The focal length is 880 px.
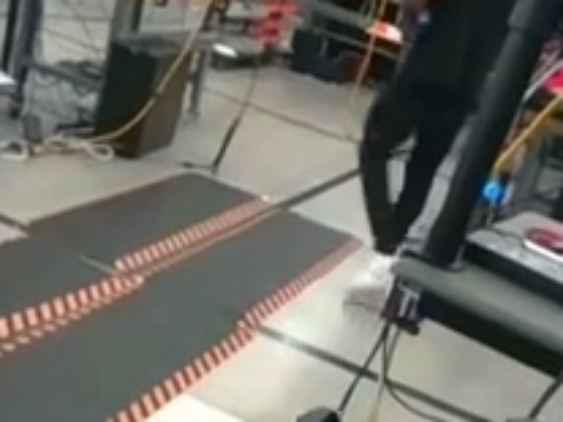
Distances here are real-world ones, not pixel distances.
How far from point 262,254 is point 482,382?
44.59 inches

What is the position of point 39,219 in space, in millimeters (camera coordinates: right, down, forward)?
(-932, 40, 3513)

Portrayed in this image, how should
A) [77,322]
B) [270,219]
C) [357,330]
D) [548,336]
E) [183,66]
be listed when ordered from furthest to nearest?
[183,66] > [270,219] > [357,330] > [77,322] > [548,336]

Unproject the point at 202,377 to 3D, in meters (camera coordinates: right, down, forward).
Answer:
(-0.237, 0.507, 2.675)

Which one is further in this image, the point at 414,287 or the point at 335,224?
the point at 335,224

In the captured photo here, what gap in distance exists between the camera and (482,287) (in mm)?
1141

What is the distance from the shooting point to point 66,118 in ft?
15.13

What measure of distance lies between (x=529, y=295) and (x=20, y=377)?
1.69 metres

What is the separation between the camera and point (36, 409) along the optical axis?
2317 mm

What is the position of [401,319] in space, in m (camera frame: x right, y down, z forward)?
(0.167, 0.152, 1.210)

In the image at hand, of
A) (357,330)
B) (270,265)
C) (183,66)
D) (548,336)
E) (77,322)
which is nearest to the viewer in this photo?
(548,336)

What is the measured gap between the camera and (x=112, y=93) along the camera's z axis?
453.8 centimetres

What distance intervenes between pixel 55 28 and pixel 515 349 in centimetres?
473.4

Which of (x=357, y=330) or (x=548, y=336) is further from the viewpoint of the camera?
(x=357, y=330)

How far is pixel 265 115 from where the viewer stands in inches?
231.80

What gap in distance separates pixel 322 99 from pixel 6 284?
11.815ft

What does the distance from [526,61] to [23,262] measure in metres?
2.37

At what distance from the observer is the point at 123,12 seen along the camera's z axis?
4.80 metres

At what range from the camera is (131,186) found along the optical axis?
4.11 m

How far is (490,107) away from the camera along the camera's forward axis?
112.5 centimetres

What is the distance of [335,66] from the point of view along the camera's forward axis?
616.1cm

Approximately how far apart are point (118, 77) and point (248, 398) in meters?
2.38

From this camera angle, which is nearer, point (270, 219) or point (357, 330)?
point (357, 330)
